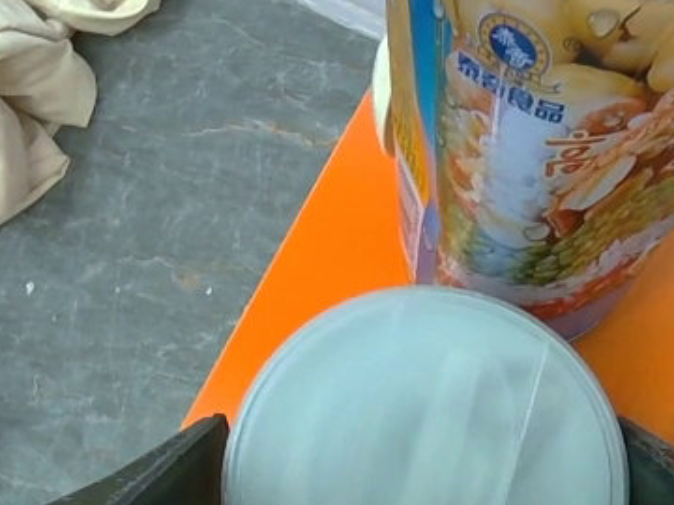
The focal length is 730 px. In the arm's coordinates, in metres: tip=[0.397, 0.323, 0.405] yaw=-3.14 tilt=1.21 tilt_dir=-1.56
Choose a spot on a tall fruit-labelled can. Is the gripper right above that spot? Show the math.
Tall fruit-labelled can: at (585, 68)
Where the gripper would land: (412, 441)
Offset right in the image ≈ 0.021 m
Offset up in the image ≈ 0.026 m
Image right, in the arm's axes = (cos(yaw), sin(yaw)) = (cos(-3.14), sin(-3.14)) = (-1.000, -0.002)
Image up, in the arm's axes = (-sin(yaw), cos(yaw)) = (0.002, -1.000)
Move = offset right · image right + offset up · image up = 0.021 · (-1.000, -0.002) + 0.026 · (0.002, -1.000) = (-0.021, -0.026) m
Goal = tip + move = (0.397, 0.323) + (-0.021, -0.026) = (0.376, 0.297) m
Distance to move = √((-0.021)² + (-0.026)²) = 0.033 m
Lined up (within 0.02 m)? 0.033 ≥ 0.02, so no
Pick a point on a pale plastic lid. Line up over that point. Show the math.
Pale plastic lid: at (427, 477)
Where the gripper would land: (412, 441)
Offset right in the image ≈ 0.003 m
Offset up in the image ≈ -0.012 m
Image right, in the arm's axes = (cos(yaw), sin(yaw)) = (cos(-3.14), sin(-3.14)) = (-1.000, -0.002)
Image up, in the arm's axes = (-sin(yaw), cos(yaw)) = (0.002, -1.000)
Move = offset right · image right + offset up · image up = 0.003 · (-1.000, -0.002) + (-0.012) · (0.002, -1.000) = (-0.003, 0.012) m
Goal = tip + move = (0.397, 0.323) + (-0.003, 0.012) = (0.394, 0.335) m
Distance to move = √((-0.003)² + 0.012²) = 0.012 m
Already lined up (within 0.02 m)? 0.012 < 0.02, so yes
